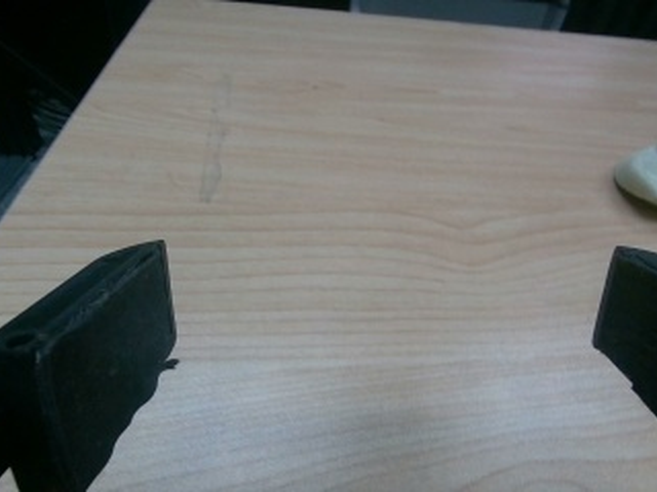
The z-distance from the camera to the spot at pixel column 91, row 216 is 195 millimetres.
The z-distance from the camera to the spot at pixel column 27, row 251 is 177 millimetres.
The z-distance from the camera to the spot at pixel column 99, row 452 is 66 millimetres.
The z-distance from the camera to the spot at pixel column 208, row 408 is 136 millimetres.
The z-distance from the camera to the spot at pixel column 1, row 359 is 56 millimetres.
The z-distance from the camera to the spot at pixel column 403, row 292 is 178 millimetres.
